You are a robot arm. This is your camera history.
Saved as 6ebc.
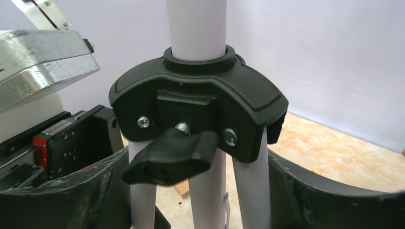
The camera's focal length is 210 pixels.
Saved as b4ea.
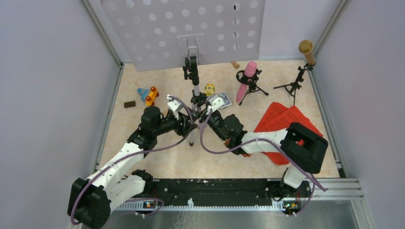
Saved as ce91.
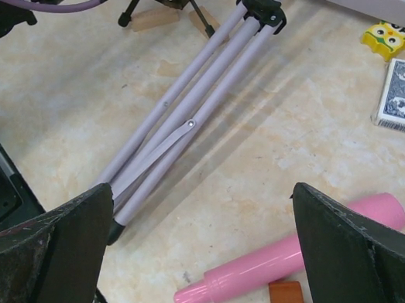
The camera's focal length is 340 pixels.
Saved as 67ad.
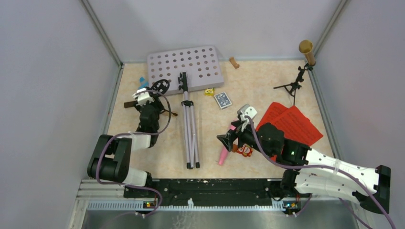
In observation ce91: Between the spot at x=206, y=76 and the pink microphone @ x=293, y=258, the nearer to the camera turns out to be the pink microphone @ x=293, y=258.
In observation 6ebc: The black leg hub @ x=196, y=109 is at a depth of 0.07 metres.
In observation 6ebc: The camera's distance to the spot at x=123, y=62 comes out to 0.64 metres.
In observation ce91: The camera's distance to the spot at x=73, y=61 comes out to 0.52 metres.
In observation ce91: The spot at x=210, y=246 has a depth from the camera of 0.36 metres.
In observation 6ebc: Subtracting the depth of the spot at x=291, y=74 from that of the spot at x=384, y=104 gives -0.11 metres.
